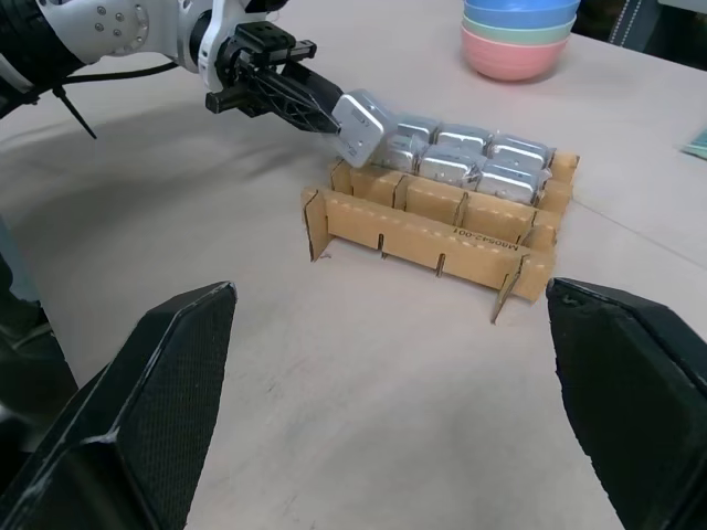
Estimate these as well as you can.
### please estimate depth for the spot at (x=144, y=363)
Reply in plain English.
Roughly 6.3 cm.

### Tell me how far into the scene the spot at (x=602, y=233) sits, measured from the camera. Reply in plain English.
Depth: 34.5 cm.

### camera to the spot at (x=367, y=513) distance pls
Reply in plain English.
Maybe 21.8 cm.

### ok so the spot at (x=666, y=483) and the spot at (x=533, y=165), which one is further away from the camera in this shot
Reply in plain English.
Probably the spot at (x=533, y=165).

### So how far away from us is the spot at (x=232, y=289) in this picture? Reply in plain English.
Depth: 10.0 cm.

